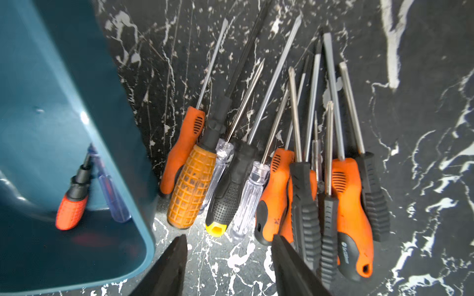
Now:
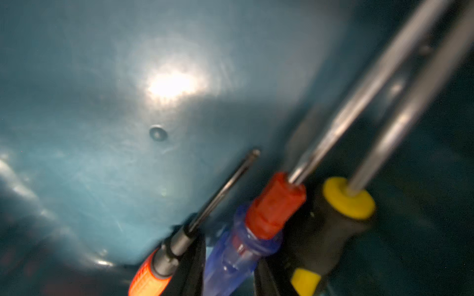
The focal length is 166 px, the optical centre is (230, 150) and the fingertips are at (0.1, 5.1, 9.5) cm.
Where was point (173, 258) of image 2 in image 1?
[80, 185]
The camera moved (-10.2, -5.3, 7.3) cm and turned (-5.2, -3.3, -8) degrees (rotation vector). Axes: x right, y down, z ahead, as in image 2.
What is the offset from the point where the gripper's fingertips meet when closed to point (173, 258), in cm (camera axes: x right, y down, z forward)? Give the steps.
Match in image 1: (80, 185)
Lens distortion: small
With the camera's turn undone = (80, 185) rotated by (5.2, 3.3, 8) degrees = (96, 149)
Shift in y = 149 − 258 = -109 px
Pixels from centre = 149 − 150 = -1 px
Depth = (focal length × move down − pixels from centre × move ahead) ÷ shift = (166 × (-5.3) − (-1) × 7.3) ÷ (-109) = (-879.8 − (-7.3)) ÷ (-109) = -872.5 ÷ (-109) = 8.0 cm
Right of the camera ≈ -2.7 cm
Down from the camera ≈ 4.9 cm
Offset = (right, down, depth) − fingertips = (-2.7, 4.9, 8.0) − (0.1, 5.1, 9.5) = (-2.8, -0.2, -1.5) cm
Is that point where the fingertips would close? maybe
